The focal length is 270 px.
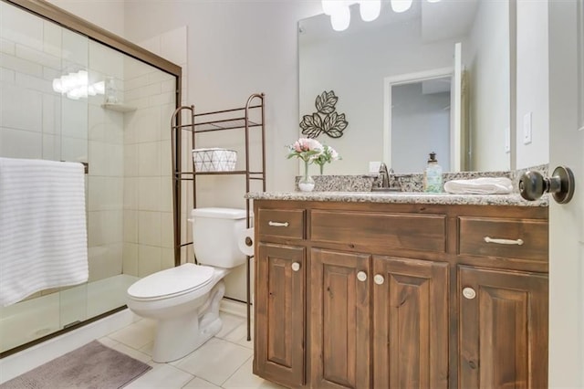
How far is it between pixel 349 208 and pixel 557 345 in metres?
0.66

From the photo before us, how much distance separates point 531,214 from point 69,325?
2.36m

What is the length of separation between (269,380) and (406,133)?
1.42 meters

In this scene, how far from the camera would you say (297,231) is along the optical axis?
3.85 ft

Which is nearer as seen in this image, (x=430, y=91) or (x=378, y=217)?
(x=378, y=217)

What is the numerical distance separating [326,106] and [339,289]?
1122 millimetres

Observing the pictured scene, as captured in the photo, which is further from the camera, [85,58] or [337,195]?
[85,58]

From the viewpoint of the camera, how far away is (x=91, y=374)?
1386mm

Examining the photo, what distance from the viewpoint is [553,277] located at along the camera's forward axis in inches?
20.9

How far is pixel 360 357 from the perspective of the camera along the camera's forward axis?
1.04m

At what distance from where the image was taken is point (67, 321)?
66.4 inches

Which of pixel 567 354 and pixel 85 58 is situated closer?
pixel 567 354

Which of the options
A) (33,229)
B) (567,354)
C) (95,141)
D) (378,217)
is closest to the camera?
(567,354)

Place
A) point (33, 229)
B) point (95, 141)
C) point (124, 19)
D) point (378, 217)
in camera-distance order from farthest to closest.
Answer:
point (124, 19) > point (95, 141) > point (33, 229) > point (378, 217)

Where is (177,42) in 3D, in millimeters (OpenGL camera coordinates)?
(-941, 1248, -2248)

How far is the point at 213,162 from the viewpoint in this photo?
5.89 feet

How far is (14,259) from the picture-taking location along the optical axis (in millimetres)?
1292

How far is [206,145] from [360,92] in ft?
3.98

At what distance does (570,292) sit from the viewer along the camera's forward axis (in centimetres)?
47

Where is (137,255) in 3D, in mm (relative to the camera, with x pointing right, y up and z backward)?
(-1329, -522, -2352)

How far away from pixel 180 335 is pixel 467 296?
1.45m

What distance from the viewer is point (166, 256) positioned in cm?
228

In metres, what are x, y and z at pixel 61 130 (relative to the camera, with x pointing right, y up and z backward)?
(-1.59, 0.44, -1.89)
